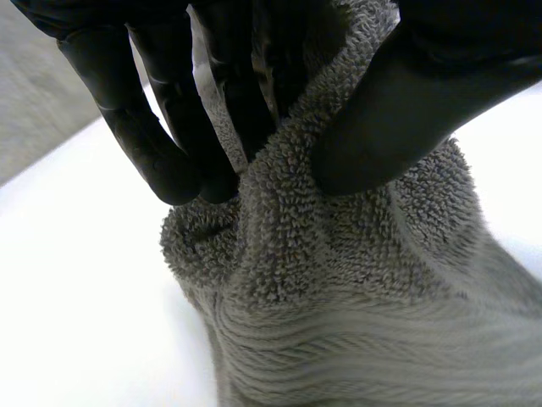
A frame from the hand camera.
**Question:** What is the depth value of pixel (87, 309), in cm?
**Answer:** Around 34.1 centimeters.

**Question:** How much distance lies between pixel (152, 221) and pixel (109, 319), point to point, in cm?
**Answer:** Estimated: 12.4 centimeters.

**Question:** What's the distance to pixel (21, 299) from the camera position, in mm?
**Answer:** That's 382 millimeters.

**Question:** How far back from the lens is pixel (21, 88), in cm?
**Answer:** Maybe 61.2 centimeters.

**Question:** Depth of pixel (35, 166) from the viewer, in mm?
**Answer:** It's roughly 638 millimeters from the lens.

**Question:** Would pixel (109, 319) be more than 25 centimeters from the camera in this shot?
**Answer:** Yes.

